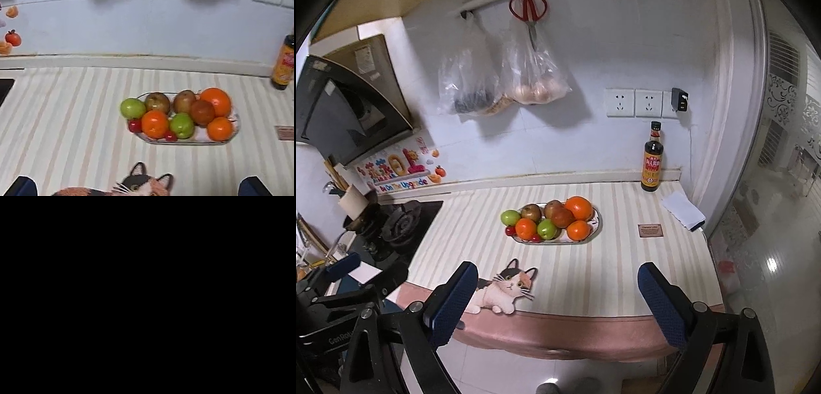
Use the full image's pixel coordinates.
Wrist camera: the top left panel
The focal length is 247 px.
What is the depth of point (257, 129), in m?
0.585
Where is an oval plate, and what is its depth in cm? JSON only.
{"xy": [227, 140], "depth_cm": 53.1}
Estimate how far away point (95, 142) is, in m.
0.571
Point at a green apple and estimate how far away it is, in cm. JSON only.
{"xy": [133, 108], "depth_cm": 54.9}
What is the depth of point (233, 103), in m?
0.650
